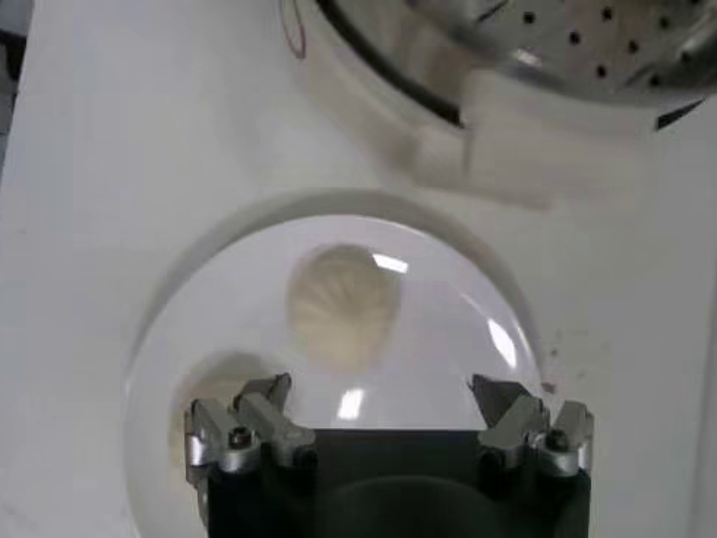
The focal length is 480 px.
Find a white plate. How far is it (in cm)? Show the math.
Position in the image: (218, 338)
Edges: (124, 423), (490, 283)
Size in the image = sqrt((490 - 124)^2 + (423 - 283)^2) = 392 px
True size: about 27.7 cm
Depth = focal length * true size / size in the image = 480 * 27.7 / 392 = 33.9 cm
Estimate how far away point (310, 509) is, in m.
0.130
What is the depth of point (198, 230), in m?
0.353
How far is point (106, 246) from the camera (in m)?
0.344
